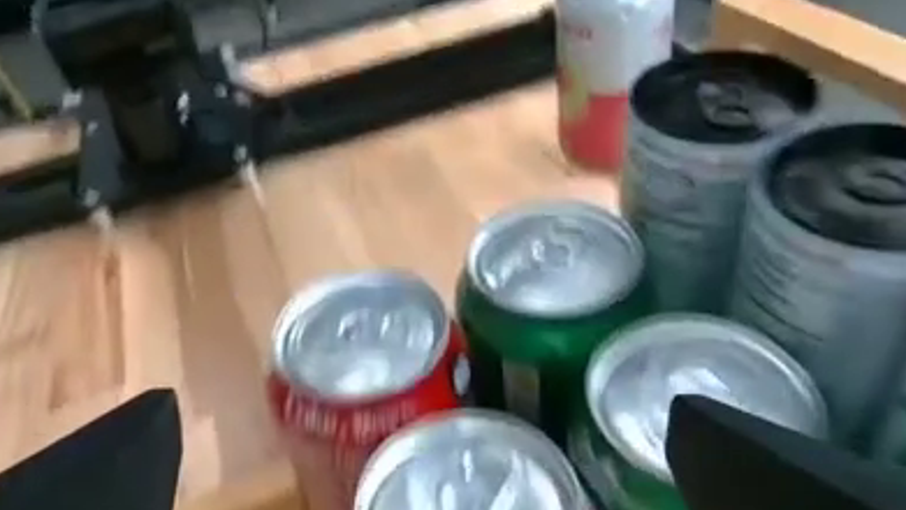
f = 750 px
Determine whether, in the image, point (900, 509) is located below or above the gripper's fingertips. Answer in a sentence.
In the image, point (900, 509) is below the gripper's fingertips.
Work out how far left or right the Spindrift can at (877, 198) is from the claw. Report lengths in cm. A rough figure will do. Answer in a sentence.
The sideways correction needed to align the end effector with the Spindrift can at (877, 198) is 11 cm right.
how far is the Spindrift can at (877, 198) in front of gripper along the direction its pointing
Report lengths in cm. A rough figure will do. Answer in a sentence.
The along-axis distance from the fingertips to the Spindrift can at (877, 198) works out to 8 cm.
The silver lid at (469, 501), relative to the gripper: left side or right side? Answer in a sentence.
Relative to the end effector, the silver lid at (469, 501) falls on the right.
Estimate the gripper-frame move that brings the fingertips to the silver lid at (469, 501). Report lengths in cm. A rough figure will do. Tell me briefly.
It's 1 cm right, 5 cm down and 5 cm forward.
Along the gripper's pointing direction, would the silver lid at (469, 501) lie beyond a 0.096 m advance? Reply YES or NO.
NO.
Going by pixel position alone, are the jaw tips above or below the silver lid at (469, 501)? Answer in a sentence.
In the image, the jaw tips are above the silver lid at (469, 501).
